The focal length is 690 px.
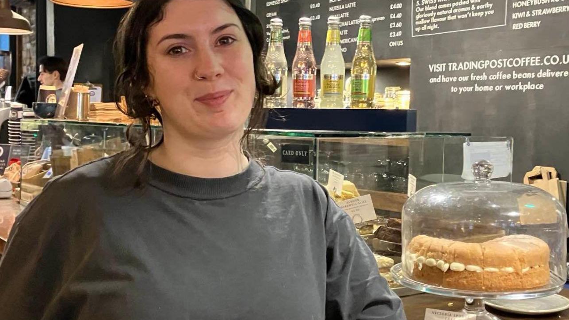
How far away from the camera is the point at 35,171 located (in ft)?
10.7

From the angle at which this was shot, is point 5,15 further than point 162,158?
Yes

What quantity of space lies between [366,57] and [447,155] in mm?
434

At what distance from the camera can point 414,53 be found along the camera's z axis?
4.70 m

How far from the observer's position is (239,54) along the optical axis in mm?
1308

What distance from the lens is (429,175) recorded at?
2.20m

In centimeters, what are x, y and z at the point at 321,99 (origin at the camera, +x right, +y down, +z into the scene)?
(12, -20, 235)

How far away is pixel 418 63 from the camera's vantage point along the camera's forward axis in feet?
15.3

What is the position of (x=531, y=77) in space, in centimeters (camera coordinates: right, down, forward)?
(142, -48, 396)

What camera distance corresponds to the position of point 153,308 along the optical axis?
1112 millimetres

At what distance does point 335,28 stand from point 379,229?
0.67 meters

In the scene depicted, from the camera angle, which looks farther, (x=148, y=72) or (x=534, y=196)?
(x=534, y=196)

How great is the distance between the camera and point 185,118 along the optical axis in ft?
4.07

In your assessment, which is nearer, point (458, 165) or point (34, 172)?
point (458, 165)

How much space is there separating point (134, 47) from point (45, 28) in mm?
7867

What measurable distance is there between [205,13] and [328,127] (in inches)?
36.5

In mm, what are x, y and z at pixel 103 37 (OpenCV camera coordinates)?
(-2234, -1508, 8684)

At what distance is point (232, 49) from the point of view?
1.30 metres

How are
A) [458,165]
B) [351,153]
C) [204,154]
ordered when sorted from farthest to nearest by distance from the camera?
[458,165], [351,153], [204,154]

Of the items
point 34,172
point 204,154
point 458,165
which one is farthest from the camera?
point 34,172

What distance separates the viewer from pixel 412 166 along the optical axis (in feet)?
6.99

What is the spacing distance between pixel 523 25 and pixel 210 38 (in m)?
3.17

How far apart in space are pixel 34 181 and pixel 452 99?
259 centimetres
